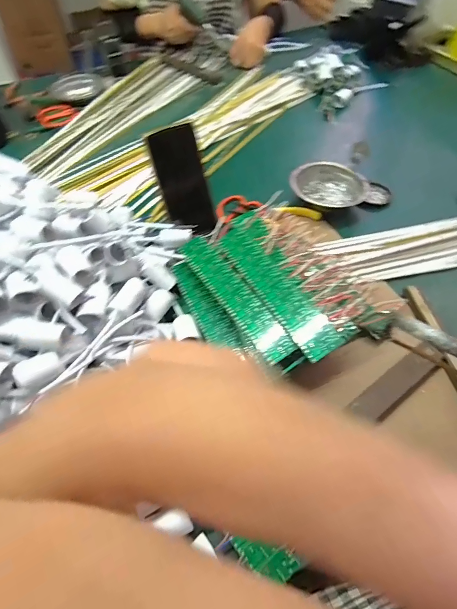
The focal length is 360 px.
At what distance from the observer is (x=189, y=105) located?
0.84 meters

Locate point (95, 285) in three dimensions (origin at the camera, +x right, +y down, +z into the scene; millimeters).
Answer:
(-156, -23, 413)

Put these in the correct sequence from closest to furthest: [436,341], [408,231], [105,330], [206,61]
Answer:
1. [436,341]
2. [105,330]
3. [408,231]
4. [206,61]

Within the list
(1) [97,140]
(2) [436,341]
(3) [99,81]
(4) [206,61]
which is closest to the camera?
(2) [436,341]

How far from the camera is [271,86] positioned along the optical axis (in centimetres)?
82.9

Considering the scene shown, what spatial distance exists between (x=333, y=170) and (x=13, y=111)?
0.73 m

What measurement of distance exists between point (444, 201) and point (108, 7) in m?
1.05

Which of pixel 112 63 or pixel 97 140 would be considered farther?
pixel 112 63

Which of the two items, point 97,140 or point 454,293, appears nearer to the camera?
point 454,293

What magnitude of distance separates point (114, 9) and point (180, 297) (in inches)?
38.65

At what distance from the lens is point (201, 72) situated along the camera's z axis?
35.66 inches

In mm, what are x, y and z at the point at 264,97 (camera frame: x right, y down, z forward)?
(81, -472, 809)

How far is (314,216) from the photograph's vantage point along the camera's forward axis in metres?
0.59

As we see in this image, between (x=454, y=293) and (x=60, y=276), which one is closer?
(x=60, y=276)

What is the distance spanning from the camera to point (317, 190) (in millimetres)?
630

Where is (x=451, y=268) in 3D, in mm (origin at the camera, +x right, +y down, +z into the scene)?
(321, -52, 516)

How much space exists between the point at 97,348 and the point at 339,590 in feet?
1.09

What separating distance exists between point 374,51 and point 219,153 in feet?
2.03

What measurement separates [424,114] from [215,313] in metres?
0.82

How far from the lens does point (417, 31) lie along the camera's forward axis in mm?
861

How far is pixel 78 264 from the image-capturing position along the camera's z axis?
403 mm

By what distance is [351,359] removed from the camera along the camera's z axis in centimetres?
42.5

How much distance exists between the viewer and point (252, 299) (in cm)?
40.6
